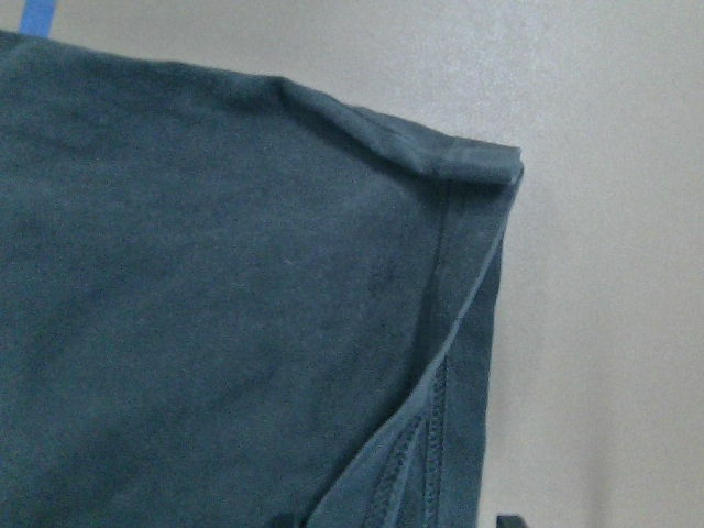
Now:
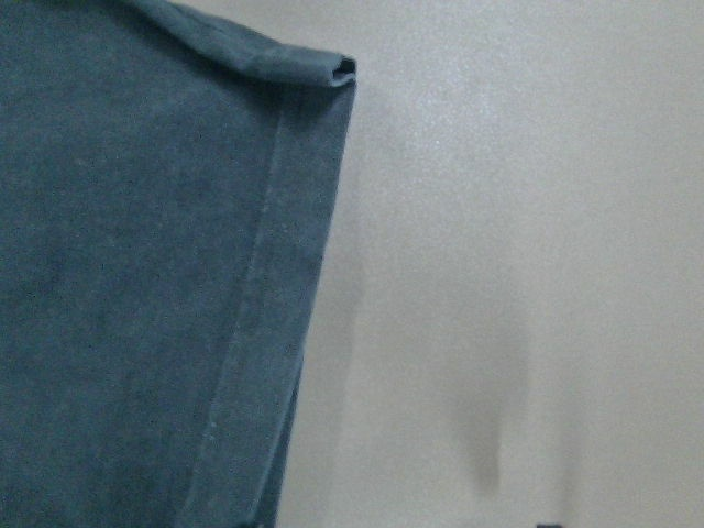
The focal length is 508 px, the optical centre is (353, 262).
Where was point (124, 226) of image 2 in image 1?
[330, 319]
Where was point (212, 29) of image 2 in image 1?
[392, 131]
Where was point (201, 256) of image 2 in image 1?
[394, 342]
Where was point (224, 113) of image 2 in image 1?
[402, 207]
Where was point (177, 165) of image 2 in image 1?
[368, 259]
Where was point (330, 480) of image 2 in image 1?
out of view
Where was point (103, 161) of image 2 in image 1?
[307, 259]
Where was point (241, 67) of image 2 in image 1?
[421, 169]
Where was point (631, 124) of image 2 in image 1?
out of view
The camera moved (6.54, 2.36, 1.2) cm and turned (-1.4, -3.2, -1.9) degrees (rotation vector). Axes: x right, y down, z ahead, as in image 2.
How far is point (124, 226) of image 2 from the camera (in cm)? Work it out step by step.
Match in image 1: (330, 319)
Lens distortion: small
With the camera's turn undone = (330, 319) rotated by (1.4, 3.2, 1.9) degrees = (357, 306)
Disparity in x = 357 - 124 = 233 px
Pixels from centre = 357 - 353 = 4 px
Depth = (focal length * move right - pixels from centre * move ahead) / disparity = (508 * 6.54 - 4 * 1.2) / 233 = (3322.32 - 4.8) / 233 = 3317.52 / 233 = 14.2 cm
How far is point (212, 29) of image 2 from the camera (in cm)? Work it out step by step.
Match in image 1: (392, 131)
Lens distortion: small
With the camera's turn undone = (392, 131) rotated by (1.4, 3.2, 1.9) degrees = (426, 119)
Disparity in x = 426 - 212 = 214 px
Pixels from centre = 426 - 353 = 73 px
Depth = (focal length * move right - pixels from centre * move ahead) / disparity = (508 * 6.54 - 73 * 1.2) / 214 = (3322.32 - 87.6) / 214 = 3234.72 / 214 = 15.1 cm
